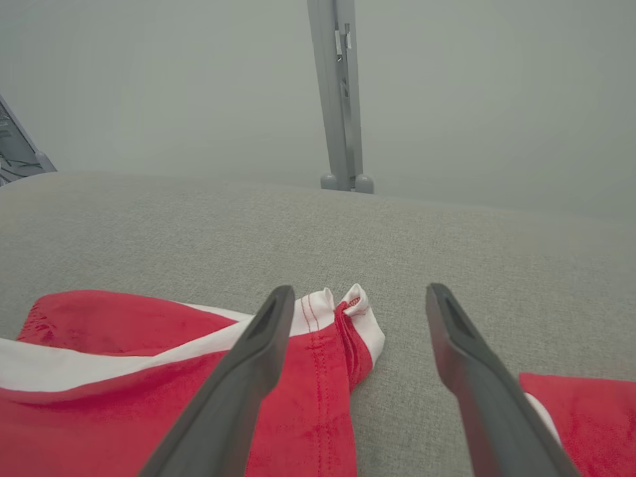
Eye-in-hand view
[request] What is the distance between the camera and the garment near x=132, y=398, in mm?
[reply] Around 199 millimeters.
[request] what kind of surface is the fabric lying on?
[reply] It's lying on a flat, plain grey surface that looks like a tabletop.
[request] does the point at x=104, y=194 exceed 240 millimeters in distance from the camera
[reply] Yes.
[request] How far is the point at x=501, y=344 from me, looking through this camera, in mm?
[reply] Around 201 millimeters.
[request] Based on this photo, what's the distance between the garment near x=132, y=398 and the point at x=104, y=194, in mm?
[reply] Around 363 millimeters.
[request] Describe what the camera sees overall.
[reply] Two dark gripper fingers reach in from the bottom over a grey surface. Red fabric with white parts lies at the lower left, and another red and white piece is at the right edge. Behind the surface are a pale wall and a metal upright post.
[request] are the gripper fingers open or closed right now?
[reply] open
